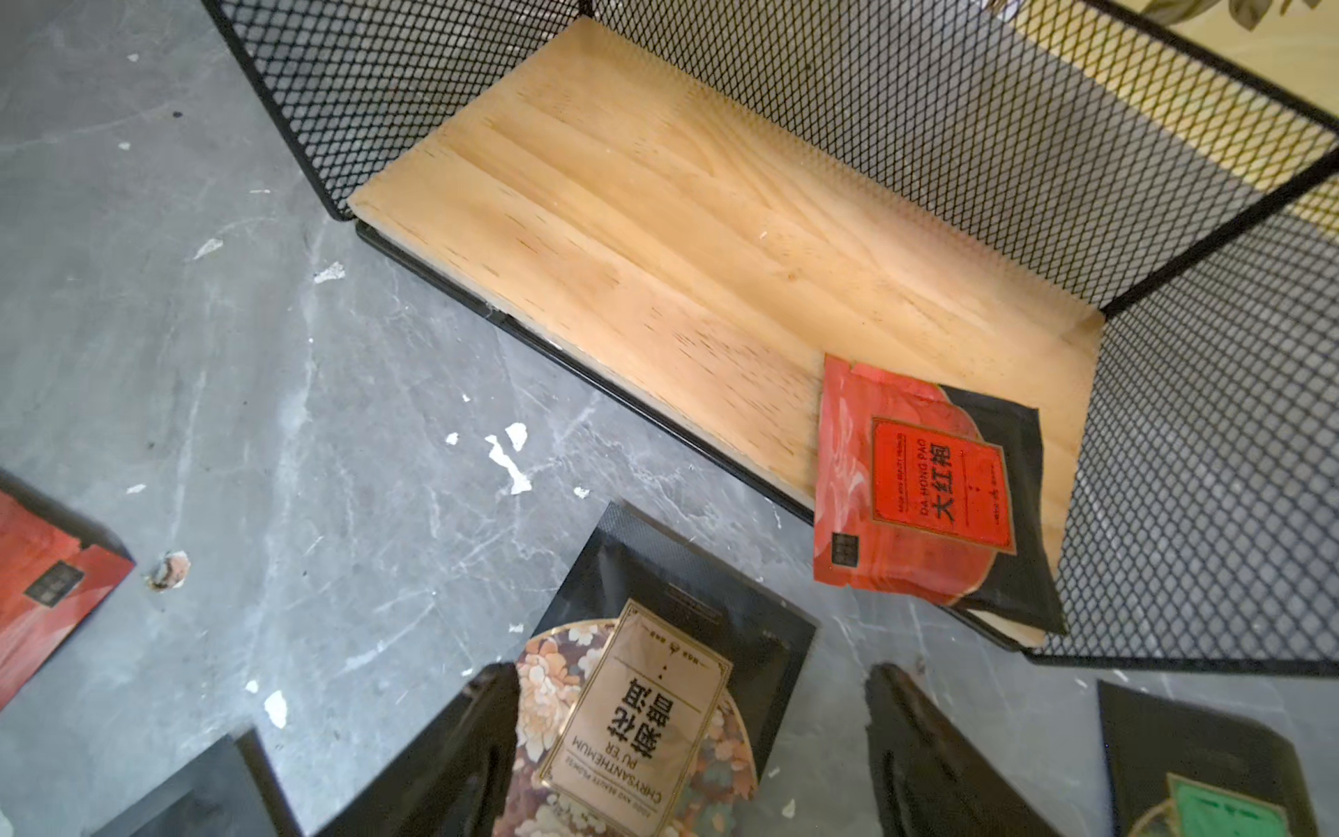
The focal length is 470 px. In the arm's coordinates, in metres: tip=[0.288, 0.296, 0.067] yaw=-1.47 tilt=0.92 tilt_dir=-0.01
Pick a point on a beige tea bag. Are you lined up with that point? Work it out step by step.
Beige tea bag: at (638, 726)
Going straight down, the gripper lands at: (665, 682)
Error right in the picture ≈ -0.007 m
Error up in the picture ≈ -0.010 m
Picture right, in the arm's axes = (cos(yaw), sin(yaw)) = (cos(-1.47), sin(-1.47)) = (0.101, -0.995)
Picture up, in the arm's axes = (-sin(yaw), cos(yaw)) = (0.995, 0.101)
Move = error right · picture right + error up · picture up = -0.007 · (0.101, -0.995) + (-0.010) · (0.995, 0.101) = (-0.011, 0.006) m
Target = tip + move = (0.288, 0.296) + (-0.011, 0.006) = (0.277, 0.302) m
Length of the move = √((-0.011)² + 0.006²) = 0.013 m
Lined up (within 0.02 m)? 0.013 < 0.02, so yes
